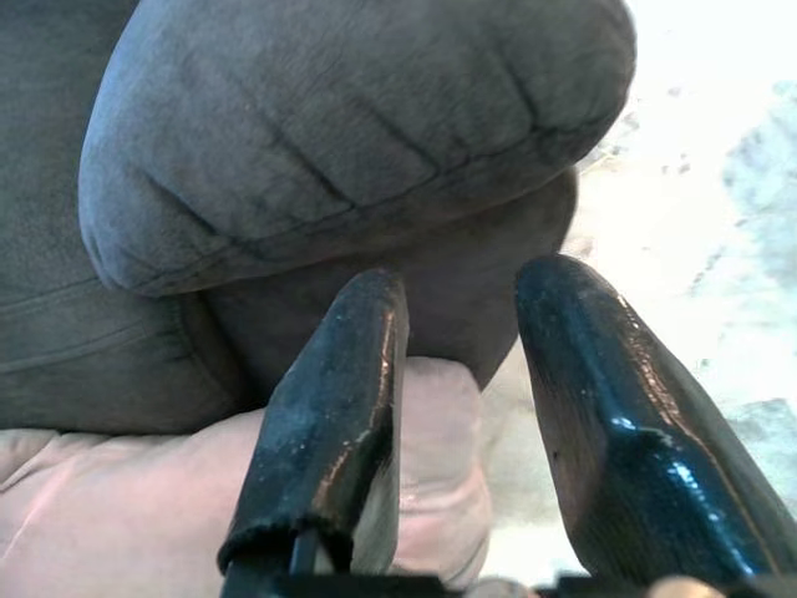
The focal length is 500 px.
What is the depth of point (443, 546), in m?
0.397
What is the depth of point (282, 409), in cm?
6.1
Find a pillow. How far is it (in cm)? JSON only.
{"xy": [269, 137], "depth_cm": 18.0}
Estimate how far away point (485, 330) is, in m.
0.356
